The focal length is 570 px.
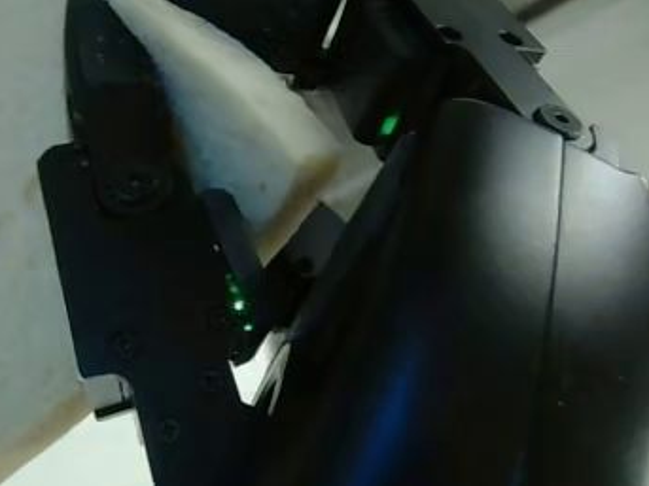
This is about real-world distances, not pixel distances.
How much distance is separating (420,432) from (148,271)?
0.131ft

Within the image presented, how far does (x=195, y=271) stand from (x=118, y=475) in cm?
39.0

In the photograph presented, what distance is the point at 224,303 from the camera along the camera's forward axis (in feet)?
0.246

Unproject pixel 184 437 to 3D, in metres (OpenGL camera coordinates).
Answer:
(-0.017, -0.024, -0.068)

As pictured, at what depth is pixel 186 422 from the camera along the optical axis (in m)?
0.068

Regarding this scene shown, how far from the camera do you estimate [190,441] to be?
2.67 inches

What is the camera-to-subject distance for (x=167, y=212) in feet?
0.255

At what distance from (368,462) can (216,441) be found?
22 mm

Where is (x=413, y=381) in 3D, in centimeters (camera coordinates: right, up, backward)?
(0.9, -1.4, -5.8)

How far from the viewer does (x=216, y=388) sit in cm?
7.1

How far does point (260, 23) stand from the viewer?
102 mm

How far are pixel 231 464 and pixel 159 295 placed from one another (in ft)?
0.075

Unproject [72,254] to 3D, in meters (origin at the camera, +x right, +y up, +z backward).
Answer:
(-0.034, -0.002, -0.073)

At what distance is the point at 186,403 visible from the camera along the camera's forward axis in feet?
0.227

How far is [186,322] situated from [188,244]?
0.036 feet

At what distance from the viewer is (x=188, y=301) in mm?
74

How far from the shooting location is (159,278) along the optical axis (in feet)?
0.244

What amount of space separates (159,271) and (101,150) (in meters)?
0.019
